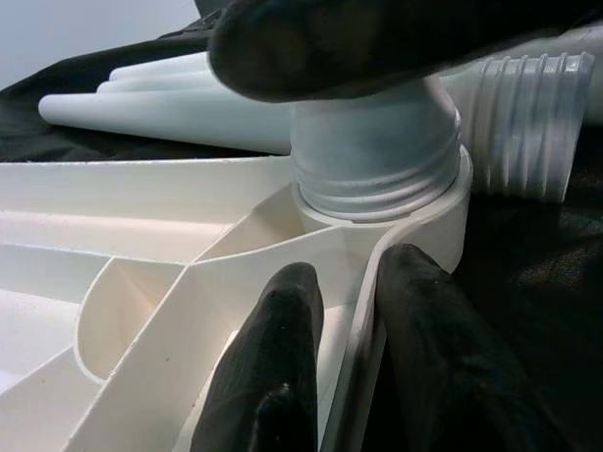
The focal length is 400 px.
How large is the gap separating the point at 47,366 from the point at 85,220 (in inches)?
4.19

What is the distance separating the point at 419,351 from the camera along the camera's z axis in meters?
0.065

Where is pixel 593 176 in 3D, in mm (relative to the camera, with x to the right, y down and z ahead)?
(100, -17, 135)

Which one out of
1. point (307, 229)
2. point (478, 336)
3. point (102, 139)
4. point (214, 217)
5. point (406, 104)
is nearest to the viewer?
point (478, 336)

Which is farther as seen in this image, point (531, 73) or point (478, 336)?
point (531, 73)

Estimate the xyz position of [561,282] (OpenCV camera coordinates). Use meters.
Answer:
(0.074, 0.016, 0.112)

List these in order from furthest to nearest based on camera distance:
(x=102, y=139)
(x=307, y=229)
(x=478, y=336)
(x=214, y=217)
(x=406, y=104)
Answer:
(x=102, y=139)
(x=214, y=217)
(x=307, y=229)
(x=406, y=104)
(x=478, y=336)

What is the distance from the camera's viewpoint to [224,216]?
18.6 centimetres

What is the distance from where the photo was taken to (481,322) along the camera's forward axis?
0.213 feet

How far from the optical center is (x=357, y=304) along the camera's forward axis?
0.291 ft

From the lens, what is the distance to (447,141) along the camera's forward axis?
10.3 centimetres

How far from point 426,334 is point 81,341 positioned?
10.3 cm

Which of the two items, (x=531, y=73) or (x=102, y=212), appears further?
(x=102, y=212)

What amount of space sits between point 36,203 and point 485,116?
9.58 inches

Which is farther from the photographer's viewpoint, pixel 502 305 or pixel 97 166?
pixel 97 166

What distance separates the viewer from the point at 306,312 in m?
0.075

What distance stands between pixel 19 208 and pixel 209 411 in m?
0.249

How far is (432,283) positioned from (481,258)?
0.059m

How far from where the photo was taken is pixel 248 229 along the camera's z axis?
0.146 metres

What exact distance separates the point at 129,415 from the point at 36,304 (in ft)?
0.371

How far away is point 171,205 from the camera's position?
19.6 cm

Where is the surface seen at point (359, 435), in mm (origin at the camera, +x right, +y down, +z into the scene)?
(12, 44, 84)

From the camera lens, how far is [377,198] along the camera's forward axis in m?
0.105
